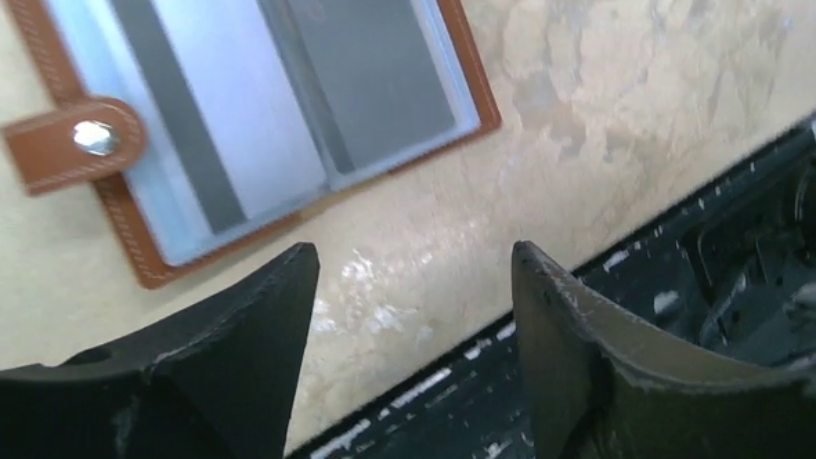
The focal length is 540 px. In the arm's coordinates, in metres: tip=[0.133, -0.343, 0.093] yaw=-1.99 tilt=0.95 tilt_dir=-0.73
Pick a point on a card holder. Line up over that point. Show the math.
Card holder: at (284, 75)
Going straight down, the gripper lands at: (343, 233)
Gap right in the image ≈ -0.027 m
Gap up in the image ≈ 0.061 m
Image right, in the arm's axes = (cos(yaw), sin(yaw)) = (cos(-1.99), sin(-1.99)) = (-0.407, -0.913)
Image up, in the arm's axes = (-sin(yaw), cos(yaw)) = (0.913, -0.407)
Move = gap right · image right + gap up · image up = -0.027 · (-0.407, -0.913) + 0.061 · (0.913, -0.407) = (0.067, 0.000) m
New position = tip + move = (0.133, -0.343) + (0.067, 0.000) = (0.200, -0.343) m
Distance to move = √(0.067² + 0.000²) = 0.067 m
Lined up already (within 0.02 m)? 0.067 ≥ 0.02, so no
